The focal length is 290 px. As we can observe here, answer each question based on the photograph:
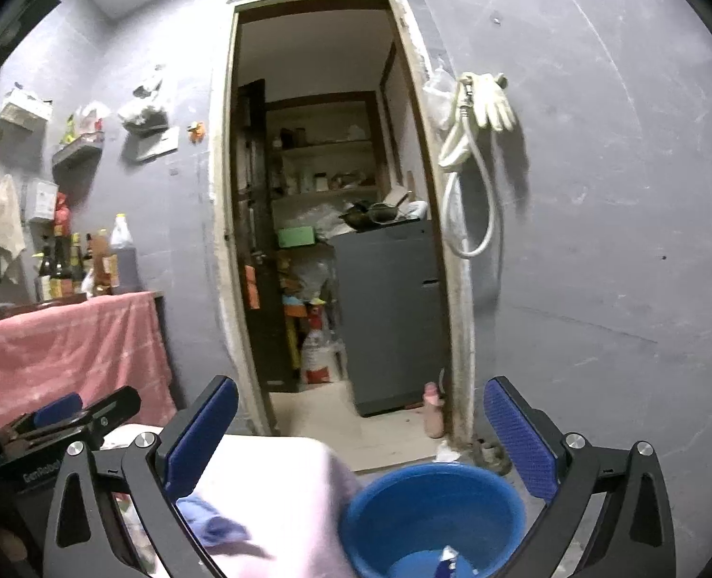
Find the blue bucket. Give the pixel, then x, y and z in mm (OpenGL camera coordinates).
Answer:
(361, 526), at (8, -375, -348)

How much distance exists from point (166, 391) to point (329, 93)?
7.400ft

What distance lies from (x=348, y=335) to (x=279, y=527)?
1011 millimetres

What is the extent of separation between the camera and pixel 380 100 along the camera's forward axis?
1.93m

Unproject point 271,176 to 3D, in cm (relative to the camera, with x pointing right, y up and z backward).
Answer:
(-61.4, 82.4, -196.3)

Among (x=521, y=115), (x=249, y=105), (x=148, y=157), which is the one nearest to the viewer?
(x=521, y=115)

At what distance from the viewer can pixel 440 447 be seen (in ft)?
3.10

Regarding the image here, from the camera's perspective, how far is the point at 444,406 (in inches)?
40.60

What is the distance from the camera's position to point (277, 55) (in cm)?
135.3

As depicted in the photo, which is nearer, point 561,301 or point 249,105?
point 561,301

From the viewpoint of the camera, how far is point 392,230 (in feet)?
4.02

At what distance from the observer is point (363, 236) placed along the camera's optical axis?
1207mm

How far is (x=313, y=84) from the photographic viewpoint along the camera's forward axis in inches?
70.10

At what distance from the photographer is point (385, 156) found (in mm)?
1991

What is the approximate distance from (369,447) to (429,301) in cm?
67.8

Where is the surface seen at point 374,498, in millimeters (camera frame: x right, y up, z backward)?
(31, -349, -393)

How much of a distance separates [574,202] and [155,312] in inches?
43.68

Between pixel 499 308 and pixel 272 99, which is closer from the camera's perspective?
pixel 499 308
